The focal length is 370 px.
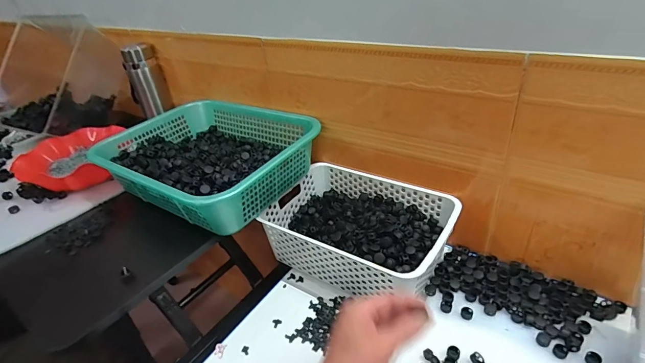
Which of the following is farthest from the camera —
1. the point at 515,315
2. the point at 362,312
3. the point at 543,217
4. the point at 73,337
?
the point at 543,217

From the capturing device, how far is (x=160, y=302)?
66.9cm

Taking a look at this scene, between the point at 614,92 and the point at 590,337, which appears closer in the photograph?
the point at 614,92

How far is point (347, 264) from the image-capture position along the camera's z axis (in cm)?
56.3

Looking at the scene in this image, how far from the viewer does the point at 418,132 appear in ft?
2.012

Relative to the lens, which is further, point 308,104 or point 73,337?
point 308,104

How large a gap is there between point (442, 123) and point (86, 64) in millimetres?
1103

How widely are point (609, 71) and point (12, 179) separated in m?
1.120

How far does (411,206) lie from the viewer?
0.675m

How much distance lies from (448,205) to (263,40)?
45.7 centimetres

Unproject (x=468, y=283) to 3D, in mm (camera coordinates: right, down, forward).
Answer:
(235, 163, 588)

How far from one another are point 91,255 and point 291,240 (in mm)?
329

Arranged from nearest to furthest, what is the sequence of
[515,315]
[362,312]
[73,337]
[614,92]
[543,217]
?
[362,312]
[614,92]
[73,337]
[515,315]
[543,217]

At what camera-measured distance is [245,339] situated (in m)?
0.566

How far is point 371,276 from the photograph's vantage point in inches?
21.28

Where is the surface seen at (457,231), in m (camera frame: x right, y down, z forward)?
(0.245, 0.091, 0.669)

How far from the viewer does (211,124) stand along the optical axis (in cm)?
87.6

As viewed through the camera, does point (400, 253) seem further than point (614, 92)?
Yes

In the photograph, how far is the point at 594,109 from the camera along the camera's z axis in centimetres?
44.9

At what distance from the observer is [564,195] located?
66.3 cm

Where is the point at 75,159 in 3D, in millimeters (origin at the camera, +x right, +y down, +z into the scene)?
(-563, -50, 838)

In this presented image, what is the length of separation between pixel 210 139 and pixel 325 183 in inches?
11.17

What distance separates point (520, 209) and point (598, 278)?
0.166 m
